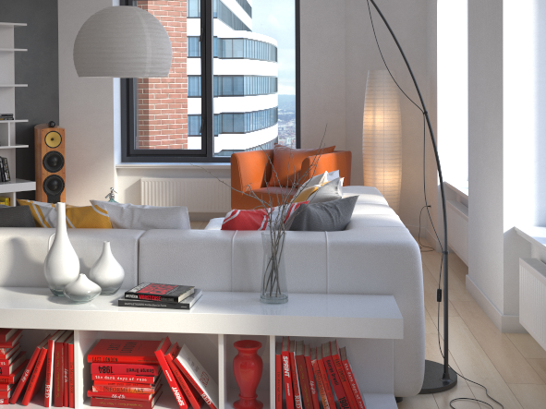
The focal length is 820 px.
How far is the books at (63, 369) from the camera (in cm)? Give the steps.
Opposite edges: (65, 332), (60, 407)
Actual size ≈ 31.7 cm
Apparent size = √((65 − 60)² + (407 − 332)²) = 75 px
Depth = focal length × actual size ÷ apparent size = 820 × 31.7 ÷ 75 = 346.6 cm
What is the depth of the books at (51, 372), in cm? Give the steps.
Opposite edges: (58, 330), (45, 406)
Actual size ≈ 32.2 cm
Apparent size = √((58 − 45)² + (406 − 330)²) = 77 px
Depth = focal length × actual size ÷ apparent size = 820 × 32.2 ÷ 77 = 342.9 cm
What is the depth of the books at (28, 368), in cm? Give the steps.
Opposite edges: (48, 333), (11, 404)
Actual size ≈ 33.7 cm
Apparent size = √((48 − 11)² + (404 − 333)²) = 80 px
Depth = focal length × actual size ÷ apparent size = 820 × 33.7 ÷ 80 = 345.4 cm
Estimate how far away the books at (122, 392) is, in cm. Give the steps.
Opposite edges: (87, 391), (159, 390)
Actual size ≈ 30.1 cm
Apparent size = √((159 − 87)² + (391 − 390)²) = 72 px
Depth = focal length × actual size ÷ apparent size = 820 × 30.1 ÷ 72 = 342.8 cm
